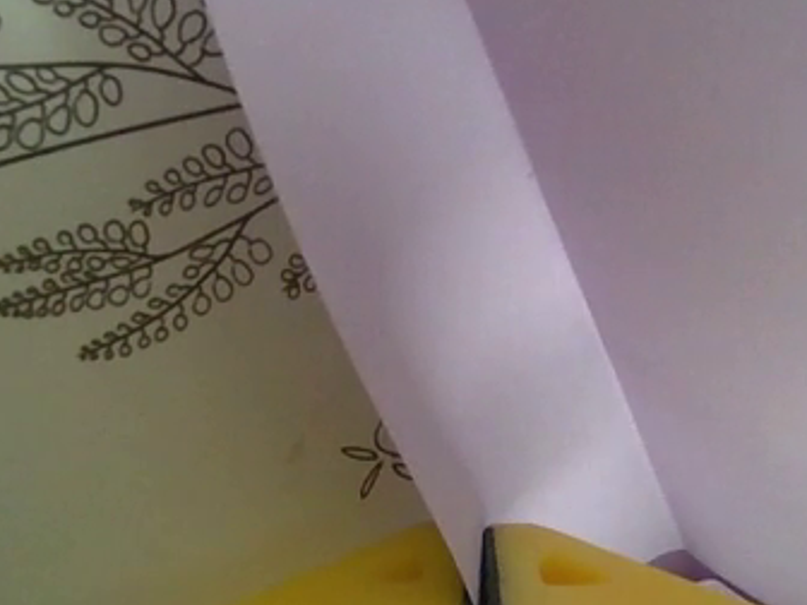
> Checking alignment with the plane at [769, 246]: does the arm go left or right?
right
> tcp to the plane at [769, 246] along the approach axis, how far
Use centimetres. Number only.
0.8
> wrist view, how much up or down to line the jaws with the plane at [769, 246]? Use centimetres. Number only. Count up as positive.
+3.2
